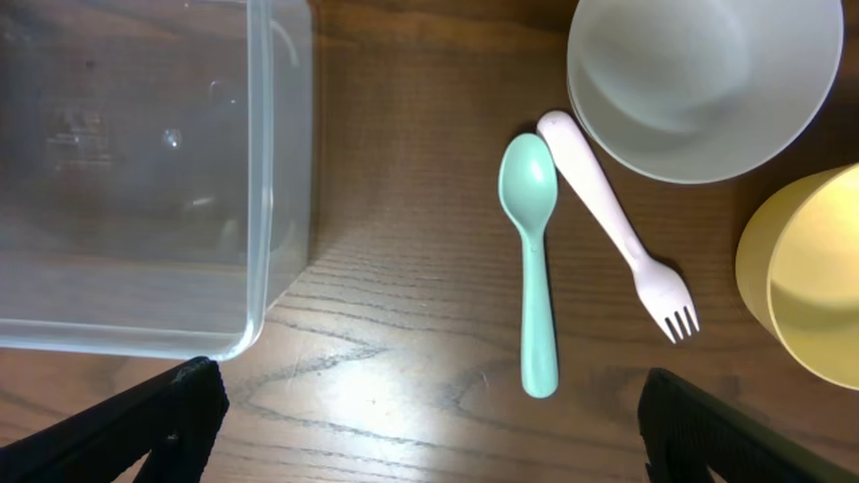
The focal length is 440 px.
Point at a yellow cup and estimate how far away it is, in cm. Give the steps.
Location: (797, 250)
Endpoints: (797, 181), (797, 358)
Size in pixels = 358 - 181 = 177 px
Physical size ~ 9.2 cm
Depth = focal length * physical size / size in pixels = 440 * 9.2 / 177 = 22.9 cm
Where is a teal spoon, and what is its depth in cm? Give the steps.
Location: (526, 179)
Endpoints: (528, 134), (528, 393)
Size in pixels = 393 - 134 = 259 px
Physical size ~ 15.9 cm
Depth = focal length * physical size / size in pixels = 440 * 15.9 / 259 = 27.0 cm
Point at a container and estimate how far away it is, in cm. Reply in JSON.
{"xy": [156, 87], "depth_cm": 25.9}
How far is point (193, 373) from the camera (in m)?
0.09
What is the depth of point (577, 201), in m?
0.26
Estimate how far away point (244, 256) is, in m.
0.27
